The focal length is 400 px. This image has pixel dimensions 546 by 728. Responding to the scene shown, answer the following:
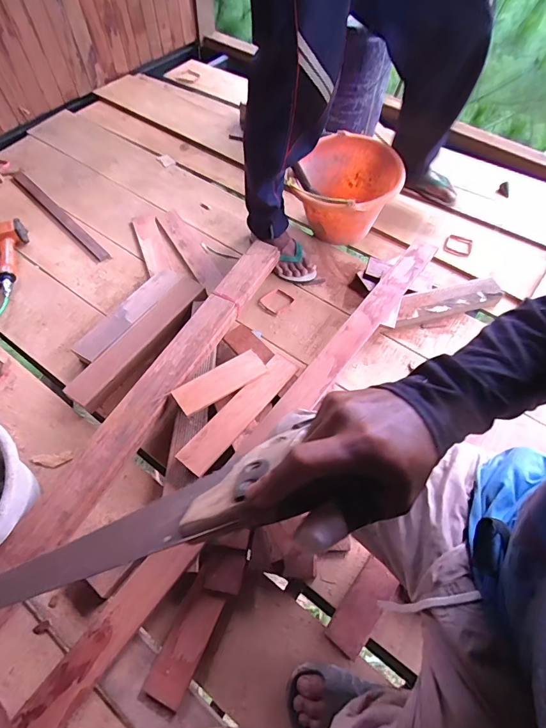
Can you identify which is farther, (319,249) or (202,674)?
(319,249)

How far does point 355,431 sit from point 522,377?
163mm

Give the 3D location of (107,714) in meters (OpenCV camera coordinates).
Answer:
(-0.265, 0.560, 0.632)

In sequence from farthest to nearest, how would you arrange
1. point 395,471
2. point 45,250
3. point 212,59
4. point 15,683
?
point 212,59 → point 45,250 → point 15,683 → point 395,471

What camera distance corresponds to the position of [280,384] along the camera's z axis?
878 mm

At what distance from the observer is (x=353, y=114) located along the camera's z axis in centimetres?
134.6

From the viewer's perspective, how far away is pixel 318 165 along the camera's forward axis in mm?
1150

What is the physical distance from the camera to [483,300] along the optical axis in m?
1.077

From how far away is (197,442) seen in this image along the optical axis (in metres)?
0.788

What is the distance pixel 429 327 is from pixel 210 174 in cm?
91.4

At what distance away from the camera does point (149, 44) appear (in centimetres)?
171.2

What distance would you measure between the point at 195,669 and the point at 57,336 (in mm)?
790

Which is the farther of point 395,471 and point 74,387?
point 74,387

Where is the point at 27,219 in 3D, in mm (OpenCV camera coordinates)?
(-763, -451, 1232)

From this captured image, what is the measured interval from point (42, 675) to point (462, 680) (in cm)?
65.8

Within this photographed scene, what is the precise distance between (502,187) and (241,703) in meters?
1.612

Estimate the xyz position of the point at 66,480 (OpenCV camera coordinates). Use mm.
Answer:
(-374, 210, 715)

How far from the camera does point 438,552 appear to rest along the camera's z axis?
462 millimetres

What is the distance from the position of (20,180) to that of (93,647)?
139.0 centimetres

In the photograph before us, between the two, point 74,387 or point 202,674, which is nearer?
point 202,674

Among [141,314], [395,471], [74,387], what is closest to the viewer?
[395,471]

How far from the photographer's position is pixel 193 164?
1.387m

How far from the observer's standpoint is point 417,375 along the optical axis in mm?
323
